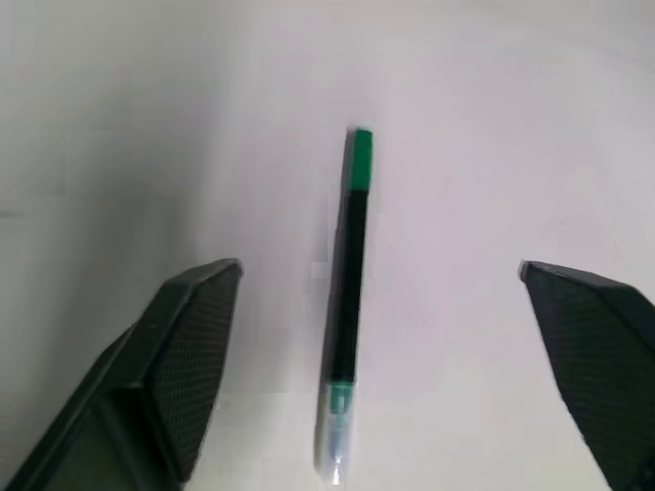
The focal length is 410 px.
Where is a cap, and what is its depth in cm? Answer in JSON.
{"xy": [338, 438], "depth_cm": 14.2}
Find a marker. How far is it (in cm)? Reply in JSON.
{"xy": [348, 297], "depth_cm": 16.3}
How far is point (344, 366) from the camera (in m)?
0.152
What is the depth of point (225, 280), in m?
0.091
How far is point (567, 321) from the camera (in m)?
0.083
